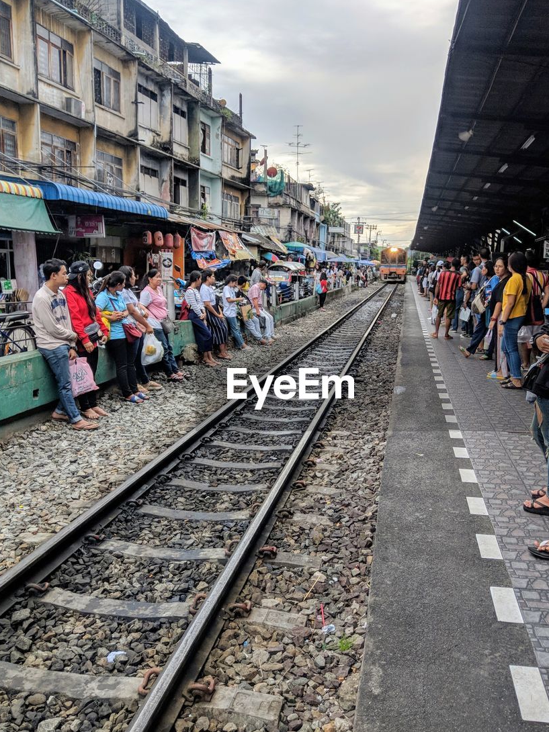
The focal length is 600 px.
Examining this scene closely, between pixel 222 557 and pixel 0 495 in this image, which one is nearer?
pixel 222 557

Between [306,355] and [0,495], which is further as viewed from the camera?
[306,355]

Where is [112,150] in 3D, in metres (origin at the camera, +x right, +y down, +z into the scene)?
(-6.17, -8.22, 23.51)

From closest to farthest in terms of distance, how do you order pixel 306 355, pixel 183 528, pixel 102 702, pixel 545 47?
pixel 102 702 < pixel 183 528 < pixel 545 47 < pixel 306 355

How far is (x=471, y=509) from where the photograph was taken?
482 centimetres

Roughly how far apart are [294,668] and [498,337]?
25.3 ft

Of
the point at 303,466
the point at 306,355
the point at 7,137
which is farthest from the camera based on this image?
the point at 7,137

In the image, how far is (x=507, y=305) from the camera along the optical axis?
8.71 meters

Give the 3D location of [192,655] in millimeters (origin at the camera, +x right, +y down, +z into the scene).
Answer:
(-420, 1486, 3071)

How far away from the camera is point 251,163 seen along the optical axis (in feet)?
129

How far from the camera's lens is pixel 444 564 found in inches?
156

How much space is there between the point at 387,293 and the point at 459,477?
125 ft

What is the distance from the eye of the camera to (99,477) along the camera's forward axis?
5.88 m

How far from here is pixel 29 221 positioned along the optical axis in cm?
1422

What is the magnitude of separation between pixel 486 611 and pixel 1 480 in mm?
4482

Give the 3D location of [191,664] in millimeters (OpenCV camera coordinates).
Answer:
(-424, 1522, 3045)

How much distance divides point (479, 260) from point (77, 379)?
984 cm

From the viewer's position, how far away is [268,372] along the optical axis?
1093 cm

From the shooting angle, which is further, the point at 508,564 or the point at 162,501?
the point at 162,501

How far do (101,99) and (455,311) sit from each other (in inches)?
592

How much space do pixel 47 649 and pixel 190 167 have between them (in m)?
28.1

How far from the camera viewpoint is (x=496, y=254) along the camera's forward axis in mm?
24911

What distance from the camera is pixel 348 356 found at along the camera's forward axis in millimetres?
13679
